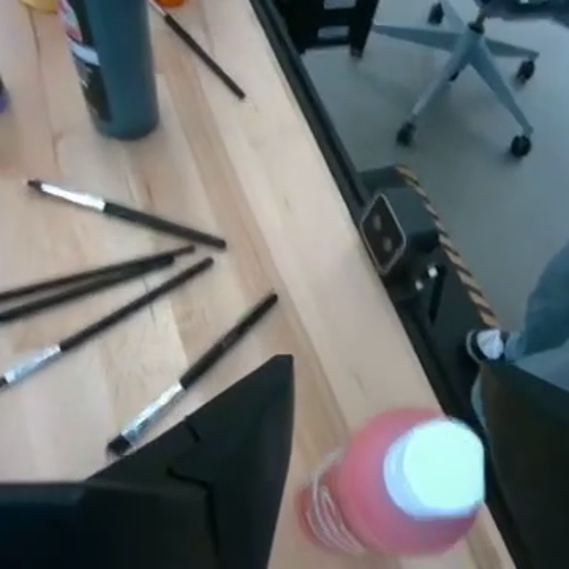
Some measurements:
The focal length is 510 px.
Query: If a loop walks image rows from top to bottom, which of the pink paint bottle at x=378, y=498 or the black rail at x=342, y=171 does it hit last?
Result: The pink paint bottle.
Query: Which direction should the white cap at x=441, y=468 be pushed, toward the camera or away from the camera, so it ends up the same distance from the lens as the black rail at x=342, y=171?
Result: Away from the camera.
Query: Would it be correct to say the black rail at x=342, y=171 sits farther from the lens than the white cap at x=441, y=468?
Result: Yes.
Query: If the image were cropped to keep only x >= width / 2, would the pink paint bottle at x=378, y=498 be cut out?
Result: No.
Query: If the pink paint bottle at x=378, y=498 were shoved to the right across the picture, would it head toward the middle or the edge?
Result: The edge.
